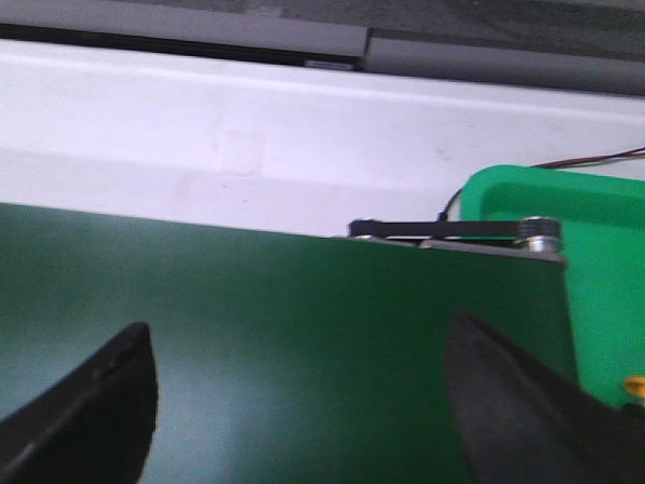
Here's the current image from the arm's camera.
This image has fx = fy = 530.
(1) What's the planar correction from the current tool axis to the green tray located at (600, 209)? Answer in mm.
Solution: right by 204 mm; down by 54 mm
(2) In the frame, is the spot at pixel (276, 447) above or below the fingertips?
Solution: below
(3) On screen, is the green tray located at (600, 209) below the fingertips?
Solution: no
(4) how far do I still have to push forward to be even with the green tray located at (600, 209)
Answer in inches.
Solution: approx. 9.4 in
